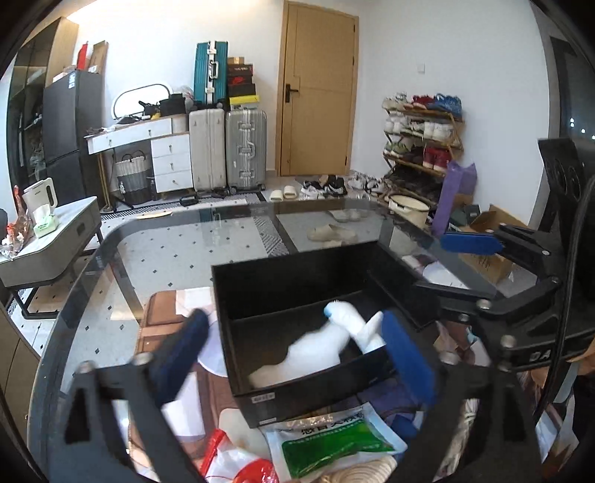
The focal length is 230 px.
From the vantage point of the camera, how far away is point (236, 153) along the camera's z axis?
174.9cm

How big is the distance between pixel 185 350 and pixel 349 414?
0.469ft

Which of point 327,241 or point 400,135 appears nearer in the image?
point 327,241

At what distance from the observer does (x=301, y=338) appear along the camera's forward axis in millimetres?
206

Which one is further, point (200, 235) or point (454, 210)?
point (454, 210)

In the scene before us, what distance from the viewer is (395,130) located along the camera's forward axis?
1.49 metres

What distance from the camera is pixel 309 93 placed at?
2069 millimetres

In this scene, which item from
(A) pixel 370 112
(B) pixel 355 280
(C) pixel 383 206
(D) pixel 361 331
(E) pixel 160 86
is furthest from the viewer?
(A) pixel 370 112

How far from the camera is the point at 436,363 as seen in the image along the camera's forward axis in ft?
0.20

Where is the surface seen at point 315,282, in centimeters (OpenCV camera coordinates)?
(2.0, 3.6, 23.0)

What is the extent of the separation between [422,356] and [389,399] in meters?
0.13

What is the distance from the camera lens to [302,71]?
190.2 cm

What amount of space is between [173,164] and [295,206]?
63.96 inches

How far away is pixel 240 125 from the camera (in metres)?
1.63

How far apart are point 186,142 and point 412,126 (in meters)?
1.79

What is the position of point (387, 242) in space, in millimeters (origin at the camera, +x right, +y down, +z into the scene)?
(169, -8, 398)

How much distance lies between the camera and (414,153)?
149.8cm
